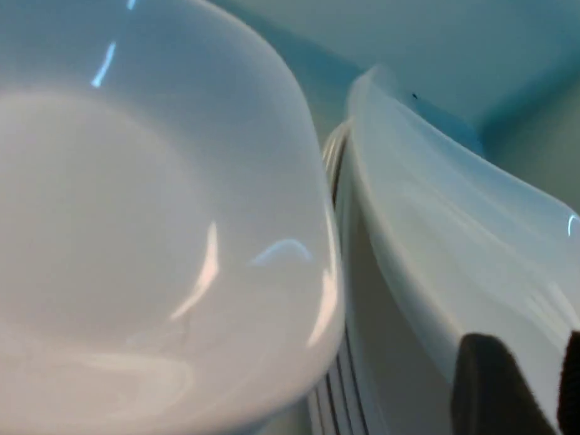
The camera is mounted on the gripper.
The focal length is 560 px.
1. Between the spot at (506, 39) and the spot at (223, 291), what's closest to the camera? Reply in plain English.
The closer one is the spot at (223, 291).
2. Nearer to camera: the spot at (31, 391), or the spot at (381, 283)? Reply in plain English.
I'd say the spot at (31, 391).
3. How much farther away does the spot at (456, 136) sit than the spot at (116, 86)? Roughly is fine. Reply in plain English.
Around 0.29 metres deeper.
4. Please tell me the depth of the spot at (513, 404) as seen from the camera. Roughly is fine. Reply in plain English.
Depth: 0.08 metres.
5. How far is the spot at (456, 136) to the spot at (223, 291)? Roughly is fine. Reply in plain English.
Around 0.35 metres, point to point.
